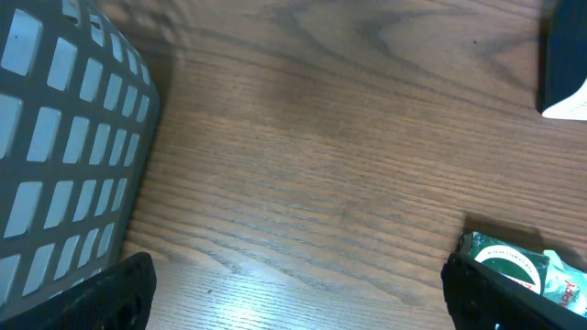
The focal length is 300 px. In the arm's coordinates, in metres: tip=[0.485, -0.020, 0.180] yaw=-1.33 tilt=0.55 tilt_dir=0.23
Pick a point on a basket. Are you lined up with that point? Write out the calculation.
Basket: pixel (63, 137)
Spot straight below the gripper: (292, 219)
Gap right in the picture ≈ -0.120 m
Gap up in the picture ≈ 0.051 m
Picture right, in the arm's axes = (cos(yaw), sin(yaw)) = (cos(-1.33), sin(-1.33)) = (0.238, -0.971)
Picture up, in the arm's axes = (-sin(yaw), cos(yaw)) = (0.971, 0.238)
Move = gap right × picture right + gap up × picture up = -0.120 × (0.238, -0.971) + 0.051 × (0.971, 0.238) = (0.021, 0.129) m
New position = tip + move = (0.485, -0.020) + (0.021, 0.129) = (0.506, 0.109) m
Length of the move = √(0.021² + 0.129²) = 0.131 m
Lined up (within 0.02 m)? 0.131 ≥ 0.02, so no
